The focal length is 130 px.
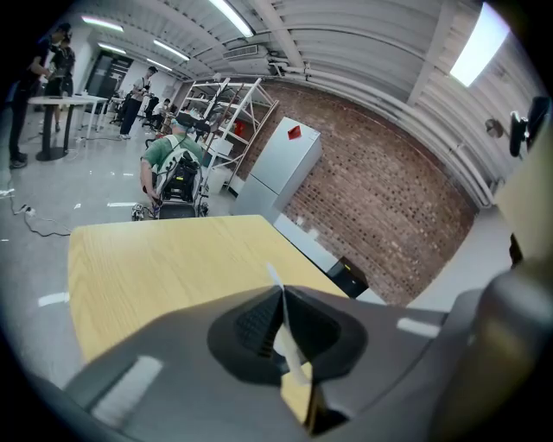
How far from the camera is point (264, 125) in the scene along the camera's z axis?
2.07 metres

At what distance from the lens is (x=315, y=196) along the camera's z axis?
187.1 cm

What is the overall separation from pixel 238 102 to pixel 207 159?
1.45 meters

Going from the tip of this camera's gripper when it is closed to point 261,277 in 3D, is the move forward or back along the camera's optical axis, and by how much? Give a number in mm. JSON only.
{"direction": "forward", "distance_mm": 196}

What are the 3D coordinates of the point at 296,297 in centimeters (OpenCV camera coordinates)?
(1.1, 5.3, 8.0)

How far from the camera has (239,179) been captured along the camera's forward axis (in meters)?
2.33

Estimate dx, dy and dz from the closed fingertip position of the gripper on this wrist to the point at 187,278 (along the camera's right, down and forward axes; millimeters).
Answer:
(-174, 51, 82)

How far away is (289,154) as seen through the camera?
4.427 feet

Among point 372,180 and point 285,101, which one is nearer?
point 372,180

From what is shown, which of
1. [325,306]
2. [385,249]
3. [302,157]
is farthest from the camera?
[385,249]

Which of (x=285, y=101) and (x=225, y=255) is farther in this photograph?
(x=285, y=101)

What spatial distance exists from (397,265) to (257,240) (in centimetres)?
210.3

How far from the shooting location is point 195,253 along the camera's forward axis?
0.803 ft

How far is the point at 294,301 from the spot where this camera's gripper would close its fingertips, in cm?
2.9

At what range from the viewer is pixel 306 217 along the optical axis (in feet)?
6.42

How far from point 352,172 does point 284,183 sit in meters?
1.01

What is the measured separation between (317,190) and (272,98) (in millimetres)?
1988

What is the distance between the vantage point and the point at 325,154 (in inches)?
68.67

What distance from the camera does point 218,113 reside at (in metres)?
1.33

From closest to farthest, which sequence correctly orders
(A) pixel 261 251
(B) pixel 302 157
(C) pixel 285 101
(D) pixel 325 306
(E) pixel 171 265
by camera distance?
(D) pixel 325 306, (E) pixel 171 265, (A) pixel 261 251, (B) pixel 302 157, (C) pixel 285 101

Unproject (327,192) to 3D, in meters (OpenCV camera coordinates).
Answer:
(0.672, -0.405, 1.798)

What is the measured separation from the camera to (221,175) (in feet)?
6.28

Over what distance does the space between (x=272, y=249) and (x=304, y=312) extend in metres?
0.37

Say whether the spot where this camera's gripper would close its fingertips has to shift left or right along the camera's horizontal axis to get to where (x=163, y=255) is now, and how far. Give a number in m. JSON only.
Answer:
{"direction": "left", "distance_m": 0.225}

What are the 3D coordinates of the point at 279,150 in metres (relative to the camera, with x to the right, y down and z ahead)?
(-0.011, -0.796, 1.386)

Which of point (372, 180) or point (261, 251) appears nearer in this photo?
point (261, 251)

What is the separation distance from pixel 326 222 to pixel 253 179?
46.02 inches
